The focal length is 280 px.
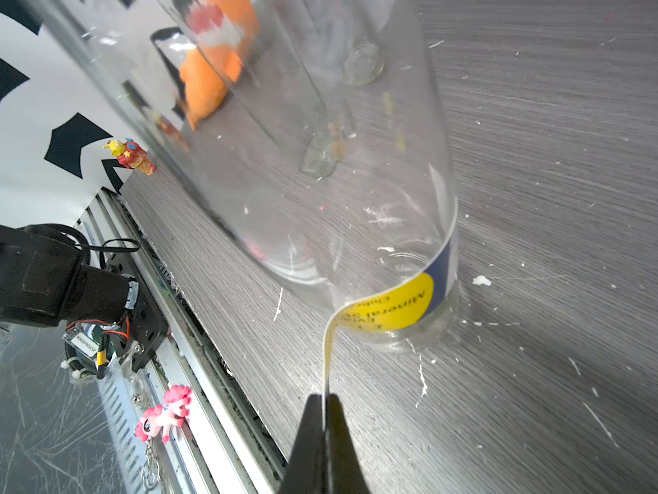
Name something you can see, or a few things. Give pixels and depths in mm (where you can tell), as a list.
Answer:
- pink pony keychain (164, 416): 260 mm
- blue-and-yellow paper label (390, 305)

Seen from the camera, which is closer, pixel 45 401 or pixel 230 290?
pixel 230 290

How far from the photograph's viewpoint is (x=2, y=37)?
1.290 ft

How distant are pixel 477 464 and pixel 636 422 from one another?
0.080 m

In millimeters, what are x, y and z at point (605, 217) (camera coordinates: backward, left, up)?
(-176, -173, 17)

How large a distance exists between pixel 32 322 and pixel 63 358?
7.12 inches

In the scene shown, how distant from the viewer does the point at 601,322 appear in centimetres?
15.9

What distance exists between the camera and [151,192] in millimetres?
457

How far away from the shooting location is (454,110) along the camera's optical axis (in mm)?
253

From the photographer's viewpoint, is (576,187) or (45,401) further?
(45,401)

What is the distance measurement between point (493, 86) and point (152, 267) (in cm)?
43.5

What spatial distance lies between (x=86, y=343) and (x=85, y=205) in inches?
13.09

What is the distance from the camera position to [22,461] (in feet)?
1.158

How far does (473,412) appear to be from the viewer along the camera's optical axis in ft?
0.560

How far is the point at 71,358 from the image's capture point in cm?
35.6

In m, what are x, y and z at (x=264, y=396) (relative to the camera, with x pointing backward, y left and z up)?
(-0.237, 0.056, -0.120)

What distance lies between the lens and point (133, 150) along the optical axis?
43.8 cm

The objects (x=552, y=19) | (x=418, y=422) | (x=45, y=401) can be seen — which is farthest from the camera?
(x=45, y=401)
